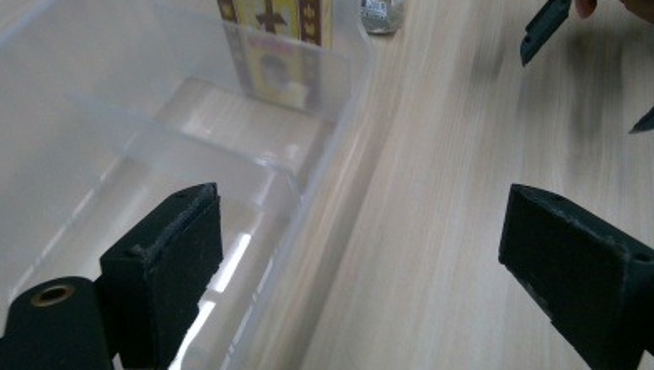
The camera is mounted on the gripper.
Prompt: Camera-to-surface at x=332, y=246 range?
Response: 210 mm

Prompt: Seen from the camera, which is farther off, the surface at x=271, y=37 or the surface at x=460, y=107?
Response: the surface at x=460, y=107

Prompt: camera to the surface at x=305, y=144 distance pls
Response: 243 mm

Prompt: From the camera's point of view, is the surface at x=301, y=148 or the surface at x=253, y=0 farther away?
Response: the surface at x=301, y=148

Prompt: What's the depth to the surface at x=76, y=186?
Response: 211 mm

